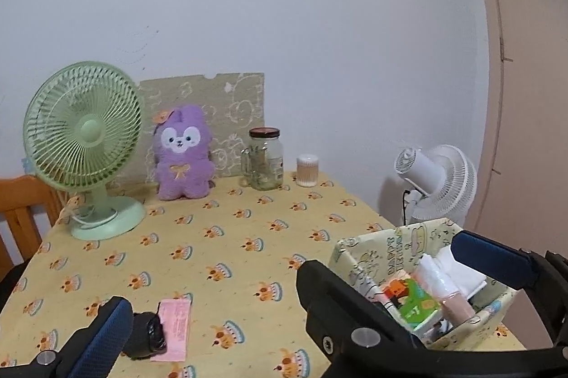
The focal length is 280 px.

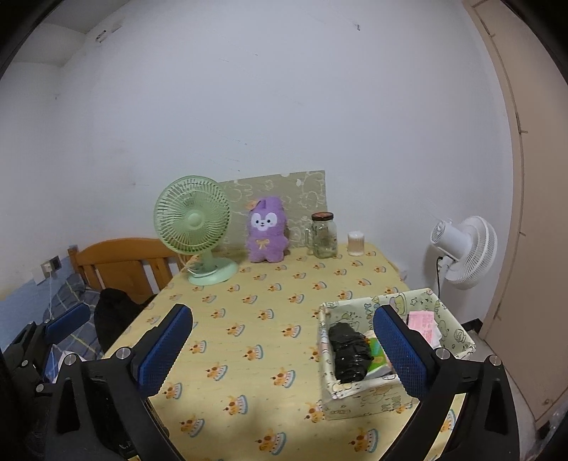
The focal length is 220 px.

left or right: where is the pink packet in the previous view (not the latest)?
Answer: Left.
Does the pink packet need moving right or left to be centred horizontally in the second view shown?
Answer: Left.
